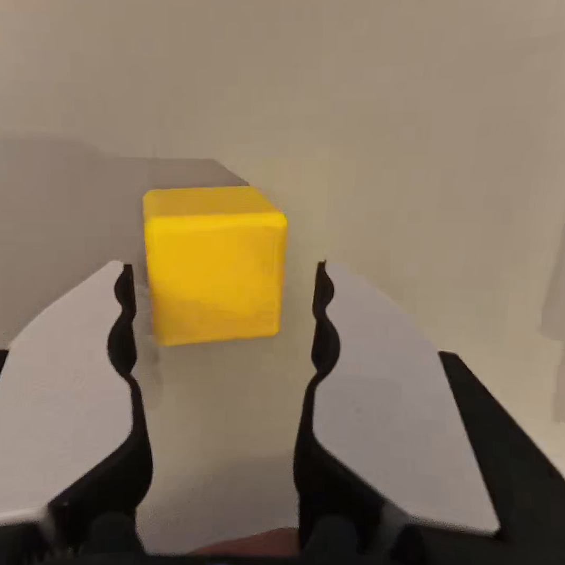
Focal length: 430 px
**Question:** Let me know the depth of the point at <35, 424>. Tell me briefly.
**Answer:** That's 2.7 inches.

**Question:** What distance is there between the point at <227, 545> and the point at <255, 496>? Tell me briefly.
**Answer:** Looks like 1.6 inches.

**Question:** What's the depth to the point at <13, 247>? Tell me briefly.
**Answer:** Looks like 5.6 inches.

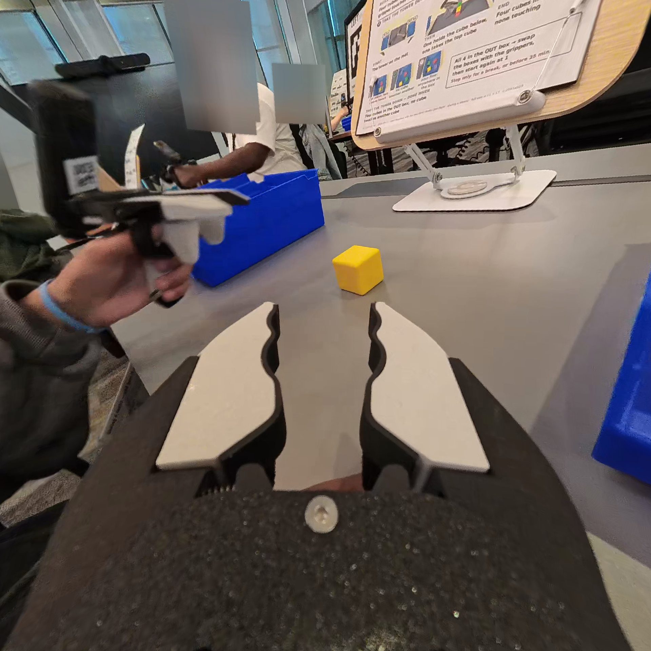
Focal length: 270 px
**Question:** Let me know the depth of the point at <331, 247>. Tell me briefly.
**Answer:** That's 18.4 inches.

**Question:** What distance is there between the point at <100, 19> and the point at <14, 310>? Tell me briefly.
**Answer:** Looks like 218.2 inches.

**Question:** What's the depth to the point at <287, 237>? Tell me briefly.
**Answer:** Looks like 20.6 inches.

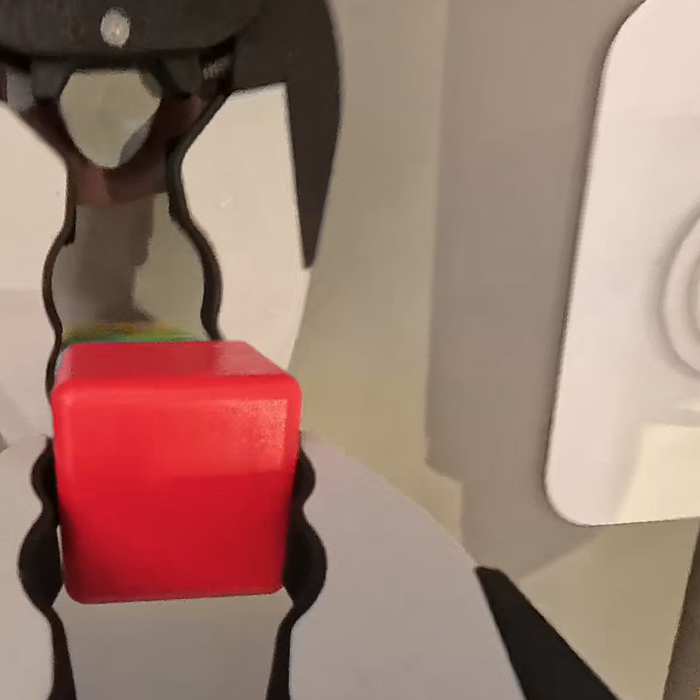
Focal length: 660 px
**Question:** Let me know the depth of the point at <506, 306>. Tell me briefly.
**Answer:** That's 13.1 inches.

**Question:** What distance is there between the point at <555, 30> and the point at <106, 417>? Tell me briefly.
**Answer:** Looks like 11.2 inches.

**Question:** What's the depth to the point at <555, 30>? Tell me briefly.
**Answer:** Looks like 12.9 inches.

